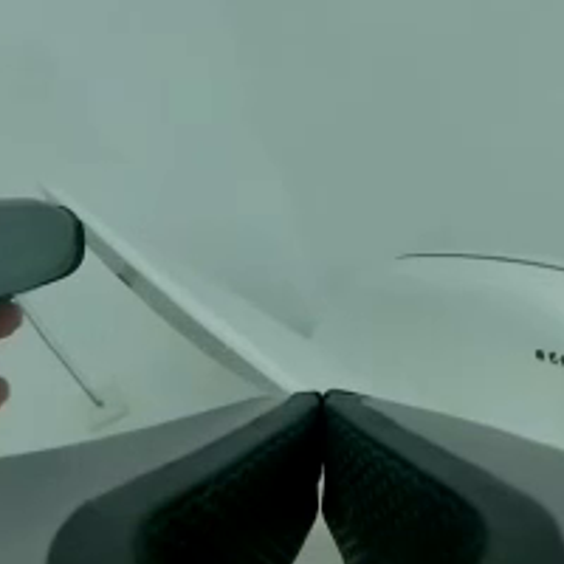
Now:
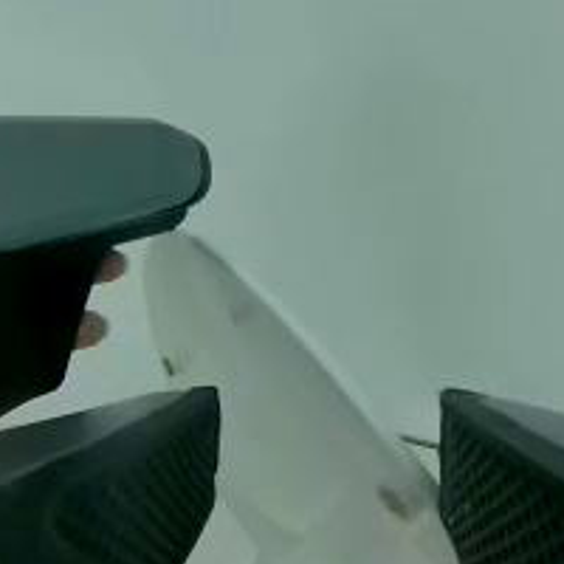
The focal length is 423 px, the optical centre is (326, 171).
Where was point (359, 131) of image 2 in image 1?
[416, 55]
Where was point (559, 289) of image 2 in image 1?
[562, 196]
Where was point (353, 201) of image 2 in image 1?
[399, 116]
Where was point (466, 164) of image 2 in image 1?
[502, 88]
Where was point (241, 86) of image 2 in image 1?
[311, 10]
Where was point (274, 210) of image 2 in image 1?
[320, 124]
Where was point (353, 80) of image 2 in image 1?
[419, 12]
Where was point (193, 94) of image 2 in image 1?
[259, 16]
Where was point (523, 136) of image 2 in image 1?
[550, 67]
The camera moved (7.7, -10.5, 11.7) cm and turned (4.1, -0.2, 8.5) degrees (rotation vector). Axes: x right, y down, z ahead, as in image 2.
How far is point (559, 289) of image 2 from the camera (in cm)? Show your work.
In image 1: (562, 196)
Lens distortion: too large to triangulate
Estimated depth: about 42.4 cm
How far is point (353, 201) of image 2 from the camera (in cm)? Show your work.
In image 1: (399, 116)
Lens distortion: small
Corrected for the turn = (399, 116) rotated by (-4.1, 0.2, -8.5) degrees = (393, 136)
Disparity in y = 136 - 201 = -65 px
Pixels from centre = 136 - 171 = -35 px
Depth = (focal length * move down - pixels from centre * move ahead) / disparity = (423 * (-10.5) - (-35) * 11.7) / (-65) = (-4441.5 - (-409.5)) / (-65) = -4032 / (-65) = 62.0 cm
